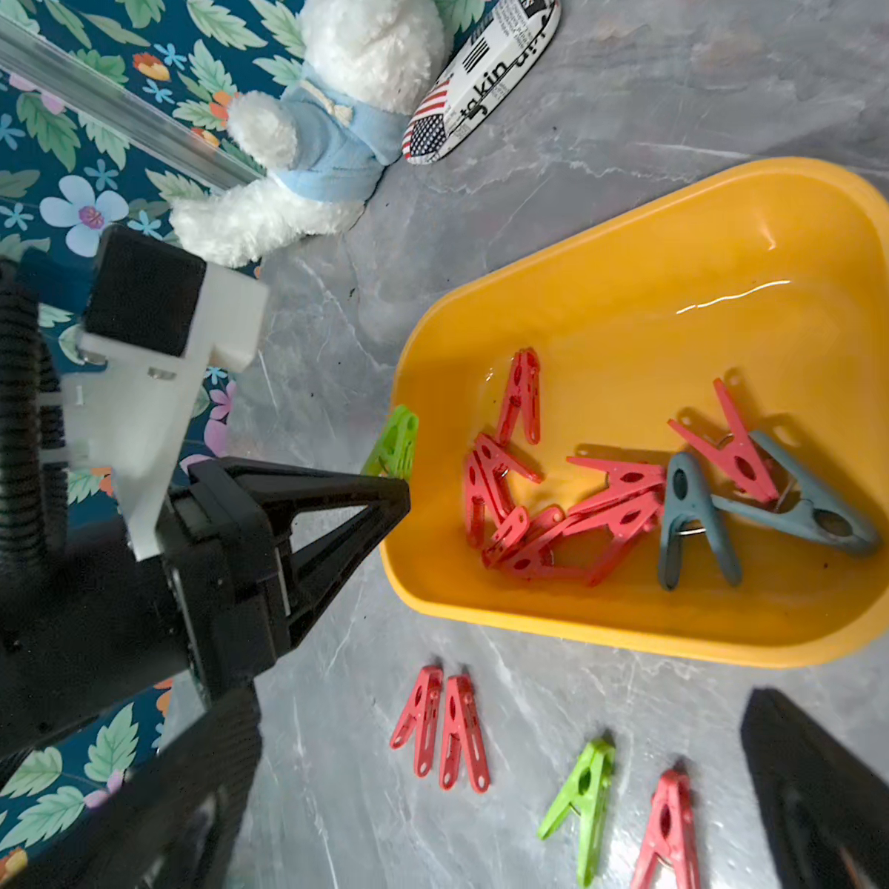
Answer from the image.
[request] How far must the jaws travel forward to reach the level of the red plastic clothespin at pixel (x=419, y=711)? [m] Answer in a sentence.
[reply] The forward distance from the fingertips along the approach axis to the red plastic clothespin at pixel (x=419, y=711) is 0.138 m.
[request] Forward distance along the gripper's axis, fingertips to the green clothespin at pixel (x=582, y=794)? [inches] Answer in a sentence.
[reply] The green clothespin at pixel (x=582, y=794) lies ahead of the gripper tips, along the gripper axis, by 3.0 in.
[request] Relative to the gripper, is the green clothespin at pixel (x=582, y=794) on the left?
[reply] no
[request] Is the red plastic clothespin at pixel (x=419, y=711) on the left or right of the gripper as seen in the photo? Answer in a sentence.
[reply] Relative to the end effector, the red plastic clothespin at pixel (x=419, y=711) falls on the left.
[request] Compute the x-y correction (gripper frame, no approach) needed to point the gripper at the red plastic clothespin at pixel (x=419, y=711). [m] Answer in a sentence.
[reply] Move the gripper 0.041 m to the left and 0.188 m down.
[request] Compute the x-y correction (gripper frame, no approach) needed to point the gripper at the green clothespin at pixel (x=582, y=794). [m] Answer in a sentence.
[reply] The gripper should go 0.044 m to the right and 0.156 m down.
